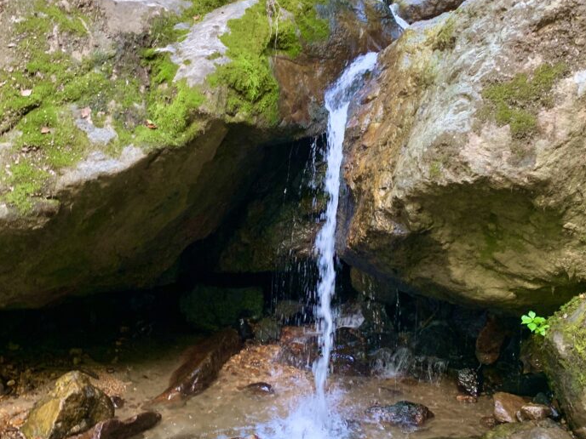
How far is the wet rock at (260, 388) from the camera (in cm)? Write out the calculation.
Opposite edges: (243, 387), (274, 390)
Actual span ≈ 30.6 cm
Span in pixels = √((274 - 243)² + (390 - 387)²) = 31 px
Focal length ≈ 550 px
Distance = focal length × actual span / span in pixels = 550 × 30.6 / 31 = 542.9 cm
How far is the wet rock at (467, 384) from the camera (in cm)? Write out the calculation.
Opposite edges: (469, 367), (469, 396)
Actual span ≈ 27.1 cm
Span in pixels = 396 - 367 = 29 px
Distance = focal length × actual span / span in pixels = 550 × 27.1 / 29 = 514.0 cm
